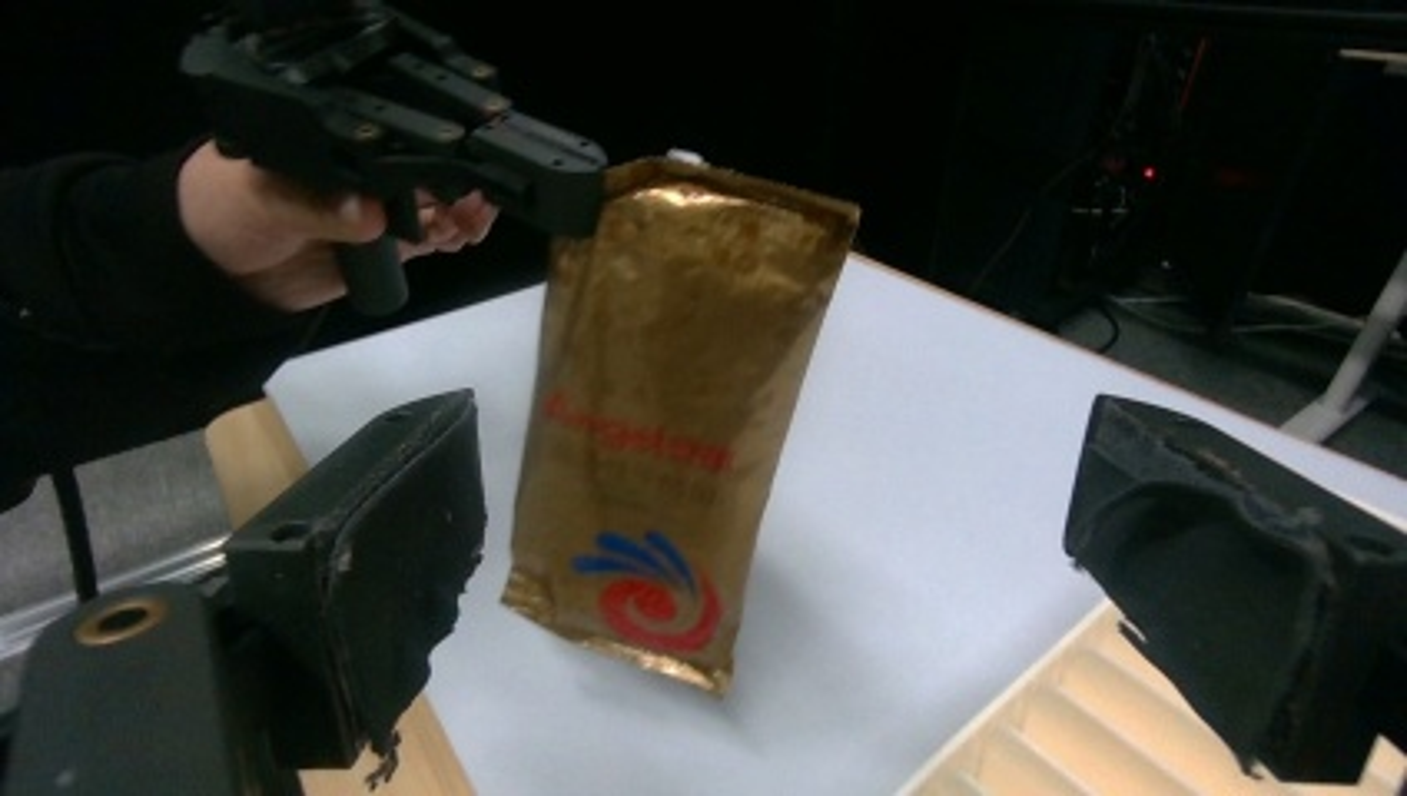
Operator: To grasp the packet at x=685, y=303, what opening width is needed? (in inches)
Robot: It's about 3.2 in across.
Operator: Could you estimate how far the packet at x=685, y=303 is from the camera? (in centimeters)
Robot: Roughly 20.3 cm from the viewpoint.
